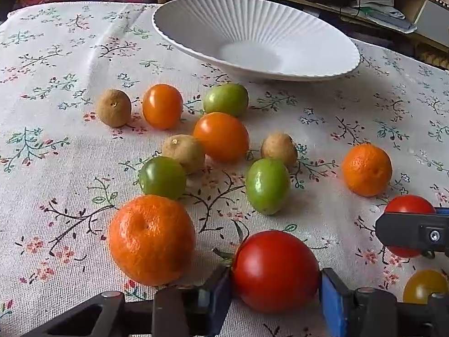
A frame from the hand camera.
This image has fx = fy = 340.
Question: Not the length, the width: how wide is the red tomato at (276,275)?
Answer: 3.7 centimetres

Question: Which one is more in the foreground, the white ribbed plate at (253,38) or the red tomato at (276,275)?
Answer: the red tomato

